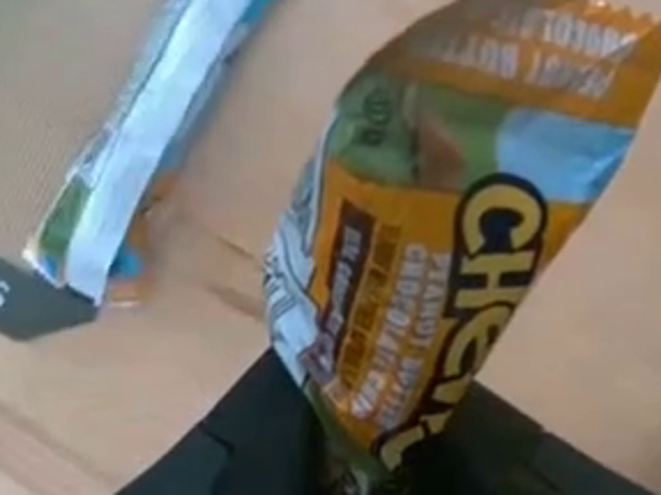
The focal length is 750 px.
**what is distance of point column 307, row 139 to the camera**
about 24 cm

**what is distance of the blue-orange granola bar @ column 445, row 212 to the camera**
about 7 cm

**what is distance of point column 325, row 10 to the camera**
about 23 cm

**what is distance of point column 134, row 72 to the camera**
about 21 cm

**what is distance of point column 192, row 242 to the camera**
about 25 cm

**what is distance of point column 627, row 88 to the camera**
about 7 cm

